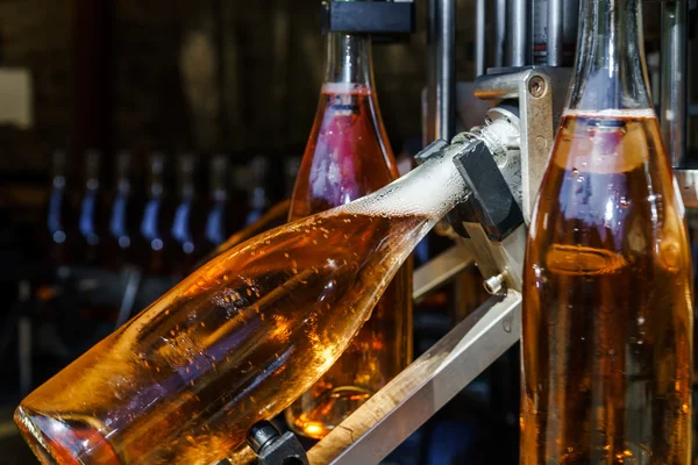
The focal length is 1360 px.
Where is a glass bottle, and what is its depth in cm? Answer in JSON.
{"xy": [339, 183], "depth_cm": 96.2}
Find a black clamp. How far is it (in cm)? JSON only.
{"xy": [481, 191], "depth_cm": 80.0}
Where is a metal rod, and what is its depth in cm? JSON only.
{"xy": [440, 270], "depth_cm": 107.3}
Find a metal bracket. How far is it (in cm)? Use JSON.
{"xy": [532, 116], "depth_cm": 80.2}
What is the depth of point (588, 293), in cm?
75.9
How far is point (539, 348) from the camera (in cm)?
77.6
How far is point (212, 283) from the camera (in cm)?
79.3
